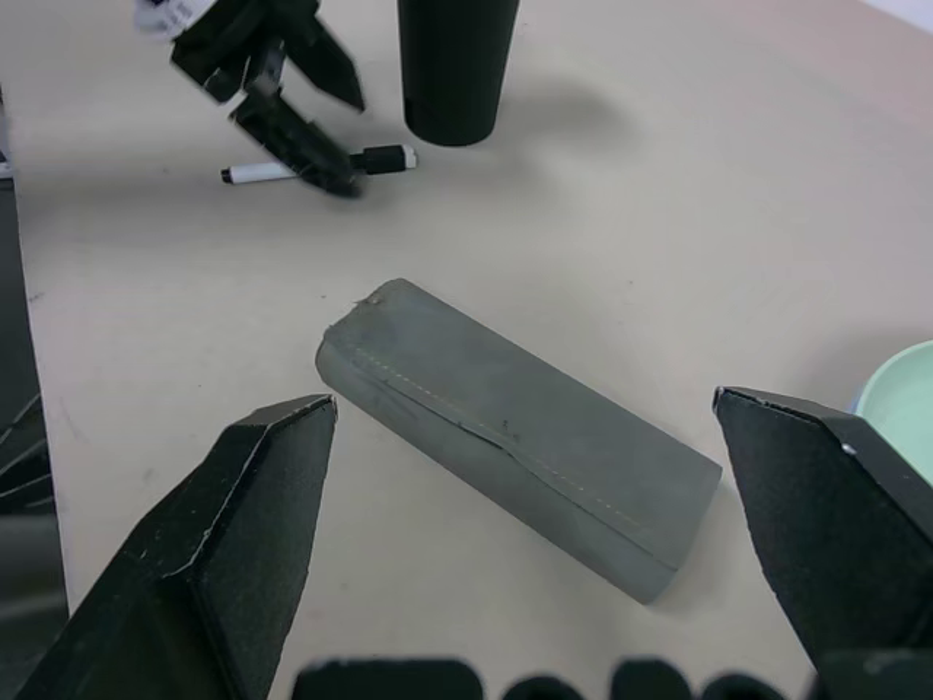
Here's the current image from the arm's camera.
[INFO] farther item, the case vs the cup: The cup.
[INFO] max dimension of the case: 15.8 centimeters.
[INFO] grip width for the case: 5.5 centimeters.
